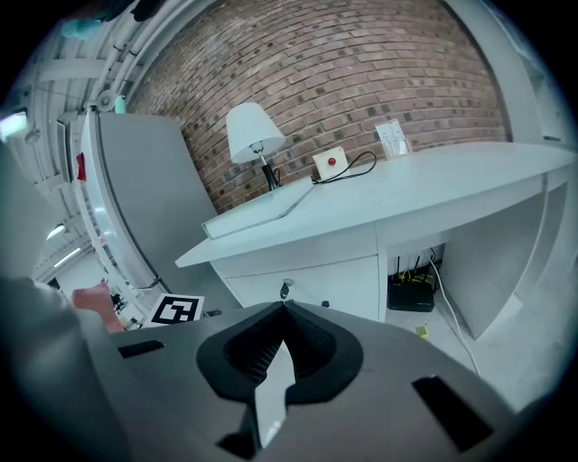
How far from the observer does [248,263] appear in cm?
22.5

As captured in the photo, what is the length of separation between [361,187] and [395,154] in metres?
0.373

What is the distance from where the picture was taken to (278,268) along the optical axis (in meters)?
0.212

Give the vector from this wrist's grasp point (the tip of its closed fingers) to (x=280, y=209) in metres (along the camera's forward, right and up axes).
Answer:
(0.059, -0.003, 0.085)

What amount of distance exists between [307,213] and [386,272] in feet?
0.475

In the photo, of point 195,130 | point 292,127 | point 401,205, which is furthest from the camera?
point 195,130

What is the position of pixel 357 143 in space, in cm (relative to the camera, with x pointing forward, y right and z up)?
(48.7, 30.1, 39.9)

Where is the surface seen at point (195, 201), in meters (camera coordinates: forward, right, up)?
(0.613, -0.483, 0.175)

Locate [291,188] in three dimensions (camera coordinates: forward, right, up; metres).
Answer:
(0.203, 0.005, 0.073)

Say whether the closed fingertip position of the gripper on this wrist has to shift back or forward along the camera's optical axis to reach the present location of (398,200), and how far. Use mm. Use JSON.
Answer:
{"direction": "back", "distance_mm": 20}

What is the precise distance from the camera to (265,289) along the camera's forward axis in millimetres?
249

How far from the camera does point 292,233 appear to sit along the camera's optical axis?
4.57 inches

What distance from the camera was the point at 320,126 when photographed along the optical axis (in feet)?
1.613

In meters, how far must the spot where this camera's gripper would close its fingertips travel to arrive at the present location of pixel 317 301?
0.152

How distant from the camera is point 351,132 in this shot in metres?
0.469

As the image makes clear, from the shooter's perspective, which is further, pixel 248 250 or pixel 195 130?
pixel 195 130

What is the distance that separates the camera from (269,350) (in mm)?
84

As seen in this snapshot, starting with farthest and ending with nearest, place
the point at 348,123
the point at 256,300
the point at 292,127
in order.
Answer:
the point at 292,127 → the point at 348,123 → the point at 256,300

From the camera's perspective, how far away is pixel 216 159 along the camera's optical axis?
660 millimetres

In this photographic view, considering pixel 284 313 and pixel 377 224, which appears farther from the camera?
pixel 377 224

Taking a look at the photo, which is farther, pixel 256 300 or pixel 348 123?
pixel 348 123

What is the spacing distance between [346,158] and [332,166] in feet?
0.546

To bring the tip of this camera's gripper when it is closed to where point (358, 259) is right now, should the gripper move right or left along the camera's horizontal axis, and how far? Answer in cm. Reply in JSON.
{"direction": "right", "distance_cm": 10.2}

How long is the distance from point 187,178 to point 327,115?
0.741 m

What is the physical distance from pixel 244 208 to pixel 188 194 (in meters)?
0.622

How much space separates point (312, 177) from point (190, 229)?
633 millimetres

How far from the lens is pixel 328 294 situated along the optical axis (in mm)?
213
